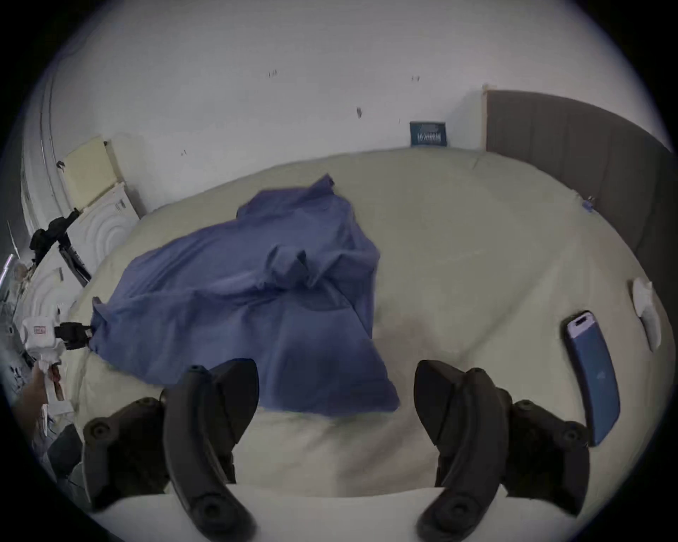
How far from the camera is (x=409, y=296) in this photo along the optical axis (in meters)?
0.190

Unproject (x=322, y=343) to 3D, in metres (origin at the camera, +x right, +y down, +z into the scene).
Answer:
(-0.014, 0.060, 0.162)

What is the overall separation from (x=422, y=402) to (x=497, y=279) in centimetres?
17.2

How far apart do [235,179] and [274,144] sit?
0.297 metres

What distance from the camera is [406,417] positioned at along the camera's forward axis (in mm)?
114

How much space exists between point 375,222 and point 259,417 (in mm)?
282

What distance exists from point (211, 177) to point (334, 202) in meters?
1.001

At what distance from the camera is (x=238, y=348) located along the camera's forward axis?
0.573 feet

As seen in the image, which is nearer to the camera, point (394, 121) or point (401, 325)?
point (401, 325)

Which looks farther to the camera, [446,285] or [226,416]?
[446,285]

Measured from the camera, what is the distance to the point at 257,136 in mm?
775

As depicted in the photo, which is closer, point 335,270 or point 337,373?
point 337,373

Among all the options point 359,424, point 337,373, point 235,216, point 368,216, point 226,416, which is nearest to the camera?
point 226,416

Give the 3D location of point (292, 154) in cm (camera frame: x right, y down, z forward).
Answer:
(-22.5, -56.2, 84.2)

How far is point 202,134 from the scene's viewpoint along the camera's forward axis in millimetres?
735

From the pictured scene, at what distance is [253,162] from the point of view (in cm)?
86.3

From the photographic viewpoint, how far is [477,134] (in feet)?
2.223

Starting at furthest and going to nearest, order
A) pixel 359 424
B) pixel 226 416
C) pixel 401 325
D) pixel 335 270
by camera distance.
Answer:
1. pixel 335 270
2. pixel 401 325
3. pixel 359 424
4. pixel 226 416

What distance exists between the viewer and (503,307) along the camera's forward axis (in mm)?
154

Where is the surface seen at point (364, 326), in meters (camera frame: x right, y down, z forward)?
(0.023, 0.049, 0.172)

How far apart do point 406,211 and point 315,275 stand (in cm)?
19.6

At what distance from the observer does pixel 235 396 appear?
0.240 ft

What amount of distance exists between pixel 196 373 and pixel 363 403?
0.371 ft
